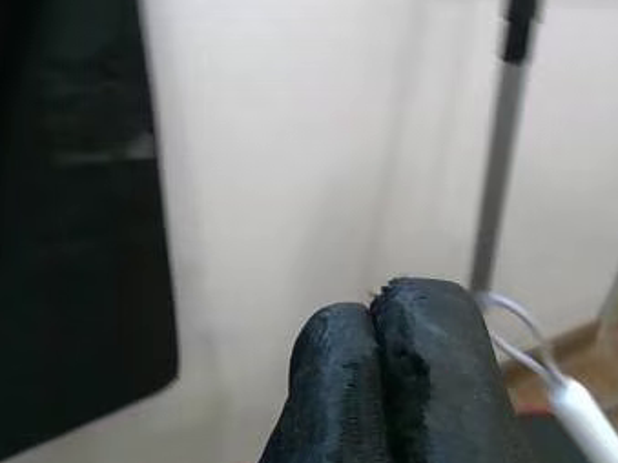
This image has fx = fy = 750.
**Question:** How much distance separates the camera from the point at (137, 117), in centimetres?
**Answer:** The depth is 52.8 centimetres.

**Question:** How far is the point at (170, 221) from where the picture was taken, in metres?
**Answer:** 0.661 metres or so.

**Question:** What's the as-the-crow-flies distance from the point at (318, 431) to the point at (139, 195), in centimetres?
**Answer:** About 51.8 centimetres.

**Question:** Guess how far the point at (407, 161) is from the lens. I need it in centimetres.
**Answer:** Around 77.6 centimetres.

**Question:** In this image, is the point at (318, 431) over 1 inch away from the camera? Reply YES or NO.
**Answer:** YES

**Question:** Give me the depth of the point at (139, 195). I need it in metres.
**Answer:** It's 0.570 metres away.

